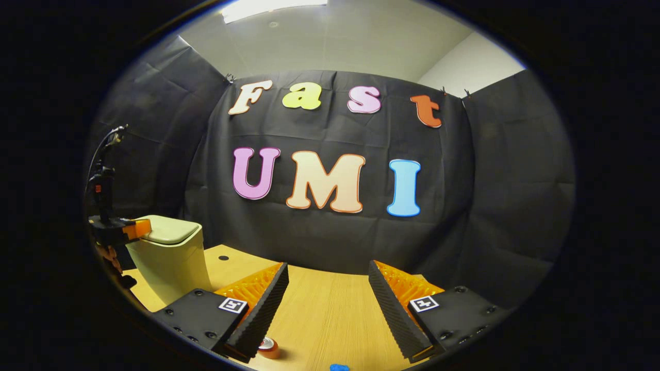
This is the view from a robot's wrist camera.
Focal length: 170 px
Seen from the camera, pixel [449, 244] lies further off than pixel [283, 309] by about 301 millimetres.
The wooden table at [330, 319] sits 409 millimetres from the camera.
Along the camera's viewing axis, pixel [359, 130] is 776 millimetres out.
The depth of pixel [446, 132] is 735 millimetres.
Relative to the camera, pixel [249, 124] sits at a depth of 824 millimetres.
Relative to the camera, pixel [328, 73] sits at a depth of 814 millimetres.
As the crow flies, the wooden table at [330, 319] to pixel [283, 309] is 154 millimetres.
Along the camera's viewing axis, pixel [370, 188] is 755 millimetres out.
